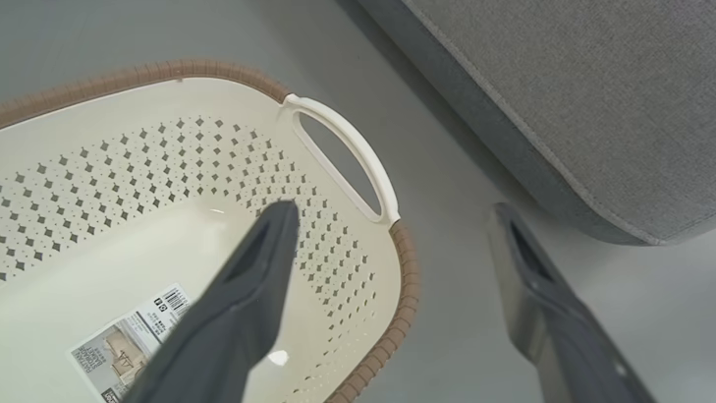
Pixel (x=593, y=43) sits 35.8 cm from the camera.
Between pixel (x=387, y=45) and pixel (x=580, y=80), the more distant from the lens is pixel (x=387, y=45).
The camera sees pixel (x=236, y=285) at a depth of 8.8 cm.
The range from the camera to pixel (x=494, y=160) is 56.0 cm.
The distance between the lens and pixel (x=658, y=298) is 54.6 cm.
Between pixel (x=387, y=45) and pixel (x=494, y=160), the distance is 19.4 cm.
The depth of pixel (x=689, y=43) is 31.3 cm.
